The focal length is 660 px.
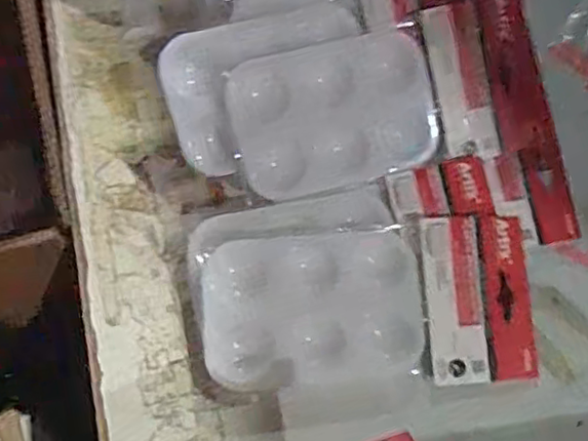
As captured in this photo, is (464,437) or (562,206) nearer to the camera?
(464,437)

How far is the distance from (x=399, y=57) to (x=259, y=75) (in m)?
0.088

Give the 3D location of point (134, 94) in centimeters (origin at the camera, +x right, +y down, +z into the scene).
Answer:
(-11.0, -8.8, 48.4)

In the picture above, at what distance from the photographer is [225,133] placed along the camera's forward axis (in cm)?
41.7

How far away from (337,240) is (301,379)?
8.4 cm

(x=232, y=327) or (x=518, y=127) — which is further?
(x=518, y=127)

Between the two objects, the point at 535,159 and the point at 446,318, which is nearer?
the point at 446,318

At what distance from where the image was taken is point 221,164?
42.3 cm

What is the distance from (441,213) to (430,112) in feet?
0.221

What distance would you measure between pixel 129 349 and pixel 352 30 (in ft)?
0.766

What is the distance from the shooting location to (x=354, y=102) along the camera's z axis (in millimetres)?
413

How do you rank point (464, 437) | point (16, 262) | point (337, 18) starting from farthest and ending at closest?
1. point (16, 262)
2. point (337, 18)
3. point (464, 437)

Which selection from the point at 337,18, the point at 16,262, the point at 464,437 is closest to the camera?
the point at 464,437

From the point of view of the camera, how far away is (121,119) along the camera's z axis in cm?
47.5

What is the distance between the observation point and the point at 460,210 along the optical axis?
401 mm

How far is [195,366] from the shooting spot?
39.0cm

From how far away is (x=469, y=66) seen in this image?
41.6cm

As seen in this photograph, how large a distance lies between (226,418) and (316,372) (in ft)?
0.186

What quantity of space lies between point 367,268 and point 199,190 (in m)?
0.127

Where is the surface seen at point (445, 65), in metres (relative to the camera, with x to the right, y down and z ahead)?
(0.097, -0.100, 0.415)

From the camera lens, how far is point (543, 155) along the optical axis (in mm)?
423

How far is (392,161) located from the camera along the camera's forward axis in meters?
0.416

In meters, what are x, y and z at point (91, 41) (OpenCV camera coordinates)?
(-0.147, -0.132, 0.514)
